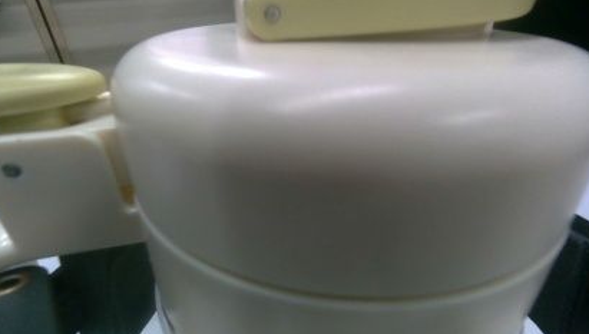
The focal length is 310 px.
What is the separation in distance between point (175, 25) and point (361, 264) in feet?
4.942

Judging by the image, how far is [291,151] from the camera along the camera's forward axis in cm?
4.4

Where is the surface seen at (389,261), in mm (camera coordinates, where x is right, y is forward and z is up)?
(15, 50, -15)

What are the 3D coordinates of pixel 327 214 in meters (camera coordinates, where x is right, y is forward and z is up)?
(0.005, 0.047, -0.007)

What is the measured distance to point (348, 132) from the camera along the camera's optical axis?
0.144ft

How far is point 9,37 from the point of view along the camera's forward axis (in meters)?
0.979

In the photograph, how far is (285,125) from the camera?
1.75 inches

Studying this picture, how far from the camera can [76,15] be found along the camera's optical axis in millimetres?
1087

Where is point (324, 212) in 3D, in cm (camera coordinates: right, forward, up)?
(0.5, 4.7, -0.7)

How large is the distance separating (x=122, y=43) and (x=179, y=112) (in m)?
1.441

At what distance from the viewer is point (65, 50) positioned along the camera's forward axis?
110.9cm

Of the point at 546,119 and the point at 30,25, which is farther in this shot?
the point at 30,25

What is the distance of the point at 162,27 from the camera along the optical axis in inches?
50.98

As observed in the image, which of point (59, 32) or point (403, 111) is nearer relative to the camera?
point (403, 111)

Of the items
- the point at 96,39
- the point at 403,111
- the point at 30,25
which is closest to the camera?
the point at 403,111

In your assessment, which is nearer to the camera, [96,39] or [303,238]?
[303,238]

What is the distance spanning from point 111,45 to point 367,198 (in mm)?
1448

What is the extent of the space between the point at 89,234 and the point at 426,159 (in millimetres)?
63

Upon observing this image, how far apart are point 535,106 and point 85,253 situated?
8.4cm

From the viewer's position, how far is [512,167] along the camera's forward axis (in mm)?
45

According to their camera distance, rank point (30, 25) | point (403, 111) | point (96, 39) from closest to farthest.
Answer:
1. point (403, 111)
2. point (30, 25)
3. point (96, 39)

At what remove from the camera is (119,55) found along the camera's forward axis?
124.1 centimetres
